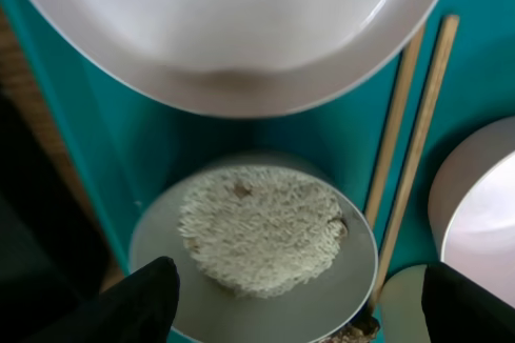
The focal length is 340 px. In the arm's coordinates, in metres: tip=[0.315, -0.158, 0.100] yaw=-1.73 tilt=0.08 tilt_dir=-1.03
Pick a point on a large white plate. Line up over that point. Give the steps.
Large white plate: at (234, 39)
Spot straight below the gripper: (290, 141)
Gap right in the image ≈ -0.027 m
Gap up in the image ≈ 0.053 m
Image right, in the arm's axes = (cos(yaw), sin(yaw)) = (cos(-1.73), sin(-1.73)) = (-0.159, -0.987)
Image up, in the arm's axes = (-sin(yaw), cos(yaw)) = (0.987, -0.159)
Move = gap right × image right + gap up × image up = -0.027 × (-0.159, -0.987) + 0.053 × (0.987, -0.159) = (0.057, 0.018) m
Target = tip + move = (0.315, -0.158) + (0.057, 0.018) = (0.372, -0.140) m
Distance to move = √(0.057² + 0.018²) = 0.060 m
Lined up to begin with (within 0.02 m)? 0.060 ≥ 0.02, so no
